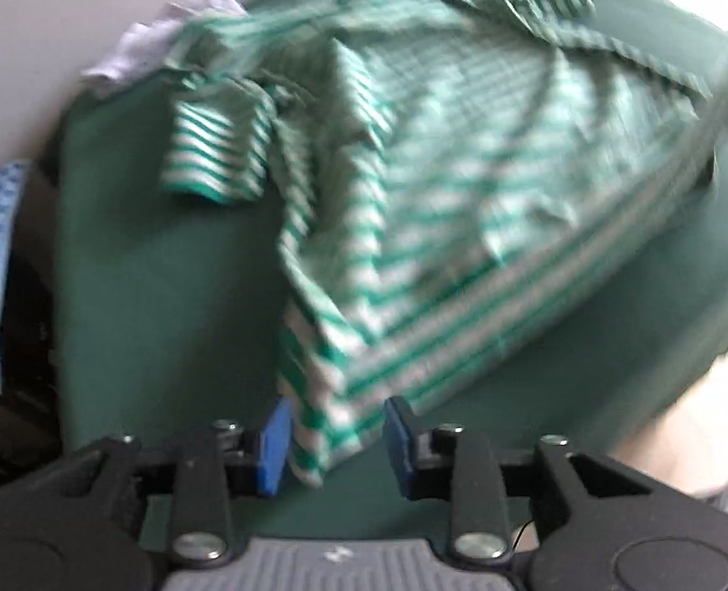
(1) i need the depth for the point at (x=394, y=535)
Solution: 0.195 m.
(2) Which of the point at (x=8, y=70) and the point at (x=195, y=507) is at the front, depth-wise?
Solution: The point at (x=195, y=507).
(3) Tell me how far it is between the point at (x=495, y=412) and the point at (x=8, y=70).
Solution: 0.840 m.
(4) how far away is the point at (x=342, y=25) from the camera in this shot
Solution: 0.433 m.
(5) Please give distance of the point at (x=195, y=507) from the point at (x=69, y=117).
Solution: 0.750 m.
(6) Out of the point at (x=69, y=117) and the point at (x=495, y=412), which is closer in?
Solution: The point at (x=495, y=412).
